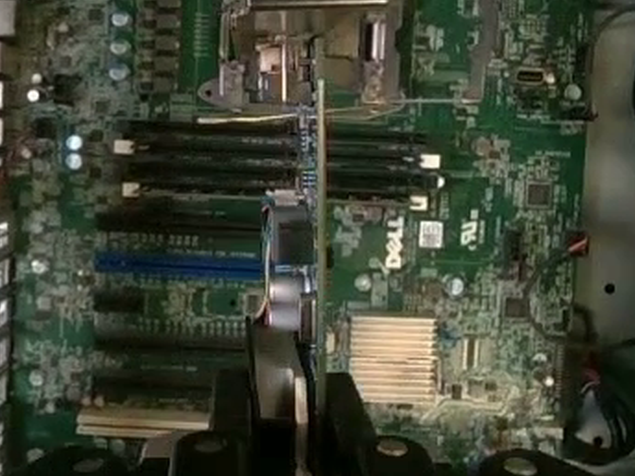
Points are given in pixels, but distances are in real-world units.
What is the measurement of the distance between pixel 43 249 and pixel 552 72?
0.883 ft

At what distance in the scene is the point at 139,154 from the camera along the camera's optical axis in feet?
1.137

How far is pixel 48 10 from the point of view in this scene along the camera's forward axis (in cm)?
34.0

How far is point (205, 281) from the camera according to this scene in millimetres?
367

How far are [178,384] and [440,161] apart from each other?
0.171 meters

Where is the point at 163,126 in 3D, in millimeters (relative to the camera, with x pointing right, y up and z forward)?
(-76, 55, 349)

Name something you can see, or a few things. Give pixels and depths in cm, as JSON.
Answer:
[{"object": "motherboard", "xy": [491, 200], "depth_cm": 37.3}]

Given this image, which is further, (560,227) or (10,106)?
(560,227)

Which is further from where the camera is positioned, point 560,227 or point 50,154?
point 560,227

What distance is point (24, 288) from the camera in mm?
361

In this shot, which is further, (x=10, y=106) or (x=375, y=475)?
(x=10, y=106)

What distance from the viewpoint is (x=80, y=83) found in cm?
34.7

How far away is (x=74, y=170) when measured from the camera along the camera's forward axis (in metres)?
0.353

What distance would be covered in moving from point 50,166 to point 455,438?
0.247 m

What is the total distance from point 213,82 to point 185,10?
0.125 feet

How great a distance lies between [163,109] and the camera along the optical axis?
13.89 inches

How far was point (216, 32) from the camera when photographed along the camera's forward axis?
0.349m

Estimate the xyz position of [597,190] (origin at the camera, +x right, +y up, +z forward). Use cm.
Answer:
(14.2, 2.5, 38.9)
